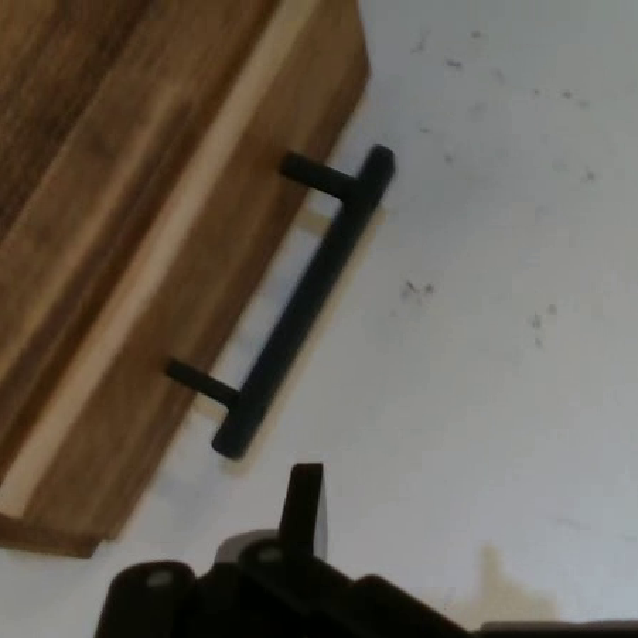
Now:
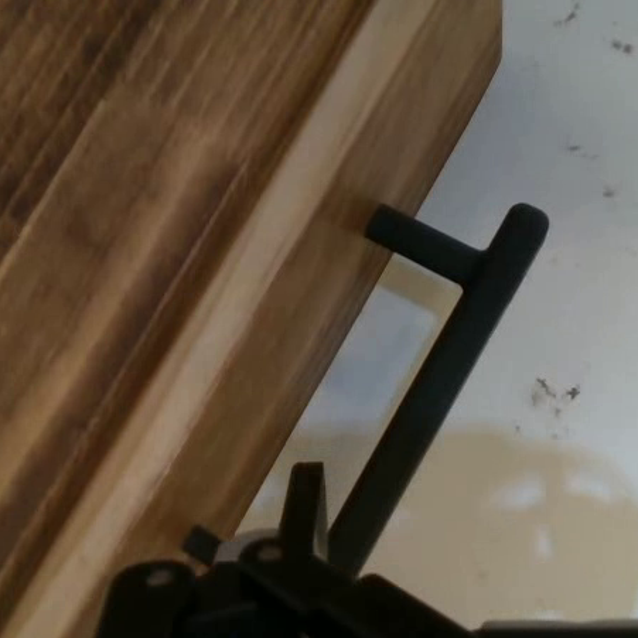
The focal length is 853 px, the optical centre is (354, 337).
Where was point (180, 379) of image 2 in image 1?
[161, 234]
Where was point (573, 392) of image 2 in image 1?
[430, 288]
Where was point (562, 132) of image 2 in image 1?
[416, 120]
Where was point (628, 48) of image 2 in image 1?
[458, 65]
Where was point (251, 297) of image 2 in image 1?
[204, 185]
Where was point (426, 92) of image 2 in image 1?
[313, 76]
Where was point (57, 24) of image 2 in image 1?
[80, 31]
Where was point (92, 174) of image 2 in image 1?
[105, 113]
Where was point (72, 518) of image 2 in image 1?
[97, 316]
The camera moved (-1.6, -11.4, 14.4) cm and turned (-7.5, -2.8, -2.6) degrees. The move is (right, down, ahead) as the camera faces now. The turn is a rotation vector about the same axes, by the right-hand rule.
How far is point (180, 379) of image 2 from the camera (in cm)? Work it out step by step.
Same point in image 1: (161, 234)
Lens distortion: small
With the camera's turn undone = (161, 234) rotated by (7.5, 2.8, 2.6) degrees = (208, 112)
Parallax in y = 112 - 379 = -267 px
Pixels from centre = 112 - 337 = -225 px
Depth = (focal length * move down - pixels from centre * move ahead) / parallax = (853 * (-11.4) - (-225) * 14.4) / (-267) = (-9724.2 - (-3240)) / (-267) = -6484.2 / (-267) = 24.3 cm
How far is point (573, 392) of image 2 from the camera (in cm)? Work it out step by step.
Same point in image 1: (430, 288)
Lens distortion: small
With the camera's turn undone = (430, 288) rotated by (7.5, 2.8, 2.6) degrees = (479, 178)
Parallax in y = 178 - 392 = -214 px
Pixels from centre = 178 - 337 = -159 px
Depth = (focal length * move down - pixels from centre * move ahead) / parallax = (853 * (-11.4) - (-159) * 14.4) / (-214) = (-9724.2 - (-2289.6)) / (-214) = -7434.6 / (-214) = 34.7 cm
